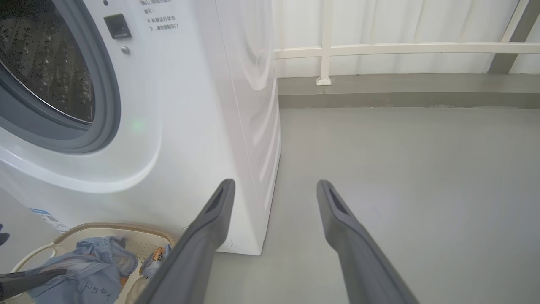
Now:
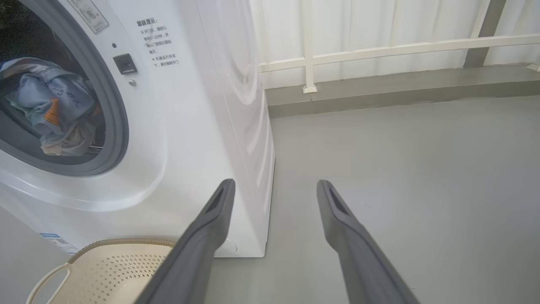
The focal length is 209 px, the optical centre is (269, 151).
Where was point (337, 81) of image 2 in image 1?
[352, 76]
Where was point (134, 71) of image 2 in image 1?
[127, 35]
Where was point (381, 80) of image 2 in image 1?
[399, 78]
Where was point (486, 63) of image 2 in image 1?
[512, 71]
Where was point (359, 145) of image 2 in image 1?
[371, 145]
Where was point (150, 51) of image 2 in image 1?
[145, 10]
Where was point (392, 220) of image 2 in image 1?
[401, 229]
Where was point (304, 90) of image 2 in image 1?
[318, 82]
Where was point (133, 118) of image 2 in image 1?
[126, 92]
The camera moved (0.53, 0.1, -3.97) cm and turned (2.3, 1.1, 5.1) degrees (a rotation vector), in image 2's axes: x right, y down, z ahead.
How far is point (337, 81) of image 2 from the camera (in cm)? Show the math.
In image 1: (352, 76)
Lens distortion: small
With the camera's turn undone = (352, 76) rotated by (-2.3, -1.1, -5.1) degrees = (340, 79)
Shift in x = 340 - 337 = 3 px, too small to triangulate
Depth by eye ≈ 115.1 cm
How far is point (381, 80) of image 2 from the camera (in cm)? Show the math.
In image 1: (399, 78)
Lens distortion: small
With the camera's turn undone = (399, 78) rotated by (-2.3, -1.1, -5.1) degrees = (385, 77)
Shift in x = 385 - 381 = 4 px, too small to triangulate
Depth by eye ≈ 107.3 cm
